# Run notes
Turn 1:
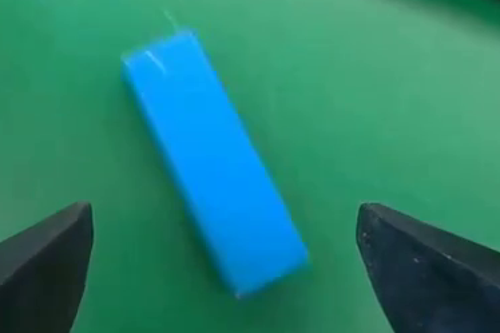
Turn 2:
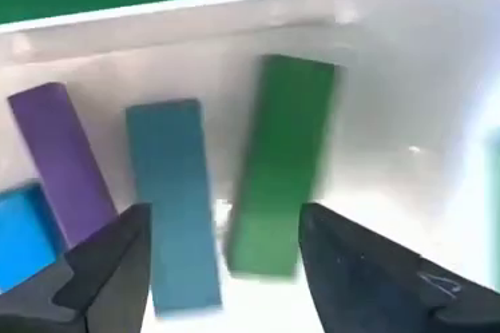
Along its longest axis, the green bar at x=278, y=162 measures 3.0 in.
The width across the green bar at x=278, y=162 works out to 1.1 in.
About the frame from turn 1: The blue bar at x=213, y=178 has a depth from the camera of 4.5 in.
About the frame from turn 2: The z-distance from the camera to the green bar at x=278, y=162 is 5.9 in.
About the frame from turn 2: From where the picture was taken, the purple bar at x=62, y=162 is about 5.2 in away.
